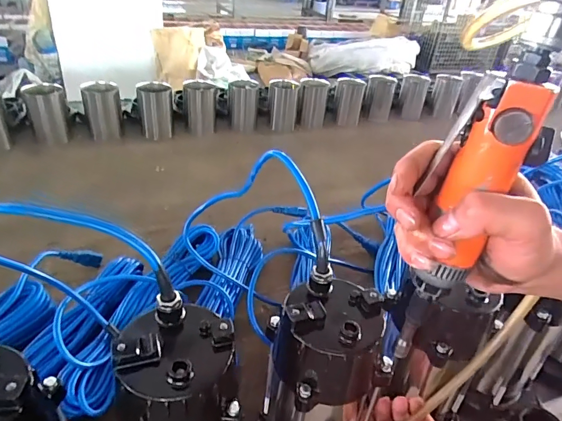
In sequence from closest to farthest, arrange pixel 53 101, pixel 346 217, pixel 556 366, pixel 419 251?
pixel 419 251 < pixel 346 217 < pixel 556 366 < pixel 53 101

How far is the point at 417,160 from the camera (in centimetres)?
25.6

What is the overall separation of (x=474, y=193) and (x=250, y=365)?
16.44 inches

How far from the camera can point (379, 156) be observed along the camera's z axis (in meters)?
1.330

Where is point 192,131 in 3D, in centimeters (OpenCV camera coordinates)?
(-26.3, -23.7, 122.4)

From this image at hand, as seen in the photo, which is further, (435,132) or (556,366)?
(435,132)

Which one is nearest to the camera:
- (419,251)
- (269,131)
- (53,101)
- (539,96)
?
(539,96)

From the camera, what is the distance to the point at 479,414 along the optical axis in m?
0.515

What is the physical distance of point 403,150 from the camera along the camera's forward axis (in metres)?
1.372

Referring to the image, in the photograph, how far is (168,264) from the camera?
25.50 inches

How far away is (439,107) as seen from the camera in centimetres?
161.5

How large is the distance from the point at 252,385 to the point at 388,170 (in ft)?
3.110

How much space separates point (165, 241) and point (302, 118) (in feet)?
2.366

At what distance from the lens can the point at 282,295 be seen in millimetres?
685

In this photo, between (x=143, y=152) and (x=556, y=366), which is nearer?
(x=556, y=366)

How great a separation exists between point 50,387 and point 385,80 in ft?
4.564

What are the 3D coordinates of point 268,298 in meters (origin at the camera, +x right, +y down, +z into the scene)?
(-0.020, 0.142, 0.666)

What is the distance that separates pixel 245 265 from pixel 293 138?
2.319ft

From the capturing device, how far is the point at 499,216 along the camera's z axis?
231 mm

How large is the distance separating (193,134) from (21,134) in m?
0.443

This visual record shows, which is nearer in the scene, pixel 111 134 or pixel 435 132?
pixel 111 134

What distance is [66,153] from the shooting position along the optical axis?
1.028 meters

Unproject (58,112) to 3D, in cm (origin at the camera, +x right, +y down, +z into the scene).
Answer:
(-56.6, -24.9, 104.3)
